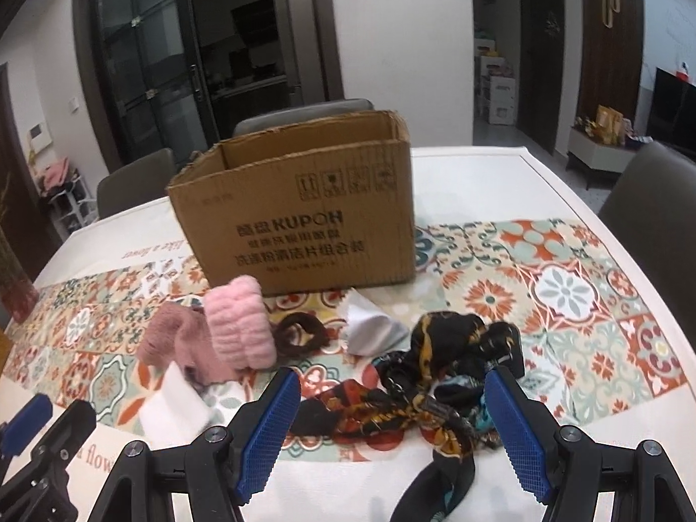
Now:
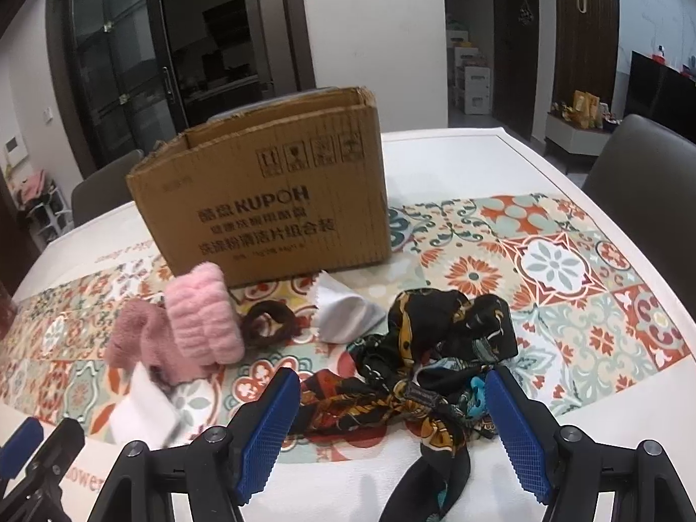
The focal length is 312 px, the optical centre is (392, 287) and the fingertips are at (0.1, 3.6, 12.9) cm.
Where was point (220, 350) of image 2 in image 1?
[254, 356]
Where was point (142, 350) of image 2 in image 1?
[176, 351]
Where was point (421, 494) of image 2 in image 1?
[430, 494]
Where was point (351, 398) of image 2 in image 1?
[373, 406]
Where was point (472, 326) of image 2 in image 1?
[485, 349]
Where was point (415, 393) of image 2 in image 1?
[432, 405]
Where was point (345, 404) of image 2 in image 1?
[368, 412]
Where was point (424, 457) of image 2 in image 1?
[435, 462]
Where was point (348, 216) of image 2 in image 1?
[378, 239]
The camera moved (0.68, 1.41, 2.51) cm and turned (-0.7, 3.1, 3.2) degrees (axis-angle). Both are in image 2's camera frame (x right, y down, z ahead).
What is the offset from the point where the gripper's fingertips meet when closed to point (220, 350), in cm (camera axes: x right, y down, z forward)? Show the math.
Same point in image 1: (254, 356)
Lens distortion: too large to triangulate
Estimated depth ≈ 21.0 cm
Right of the camera ≈ -13.2 cm
Down from the camera ≈ 4.8 cm
Offset = (right, down, depth) - fingertips = (-13.2, 4.8, 21.0) - (0.1, 3.6, 12.9) = (-13.3, 1.2, 8.1) cm
Between the fingers? no
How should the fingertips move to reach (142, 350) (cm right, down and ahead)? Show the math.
Same point in image 1: (176, 351)
Lens distortion: too large to triangulate
Estimated depth ≈ 21.3 cm
Right of the camera ≈ -22.9 cm
Down from the camera ≈ 5.7 cm
Offset = (right, down, depth) - fingertips = (-22.9, 5.7, 21.3) - (0.1, 3.6, 12.9) = (-23.0, 2.1, 8.4) cm
Between the fingers? no
